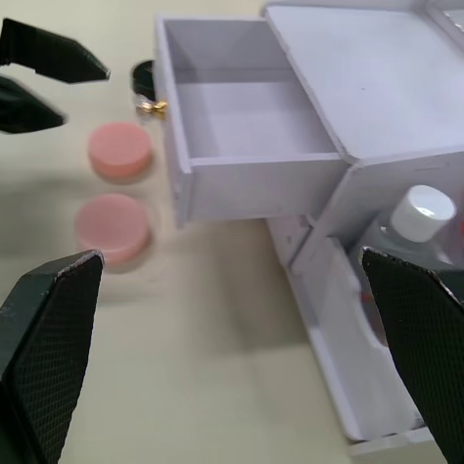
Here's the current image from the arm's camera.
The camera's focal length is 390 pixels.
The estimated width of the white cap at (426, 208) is 2.8cm.
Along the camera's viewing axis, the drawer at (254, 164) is 18.6cm out.
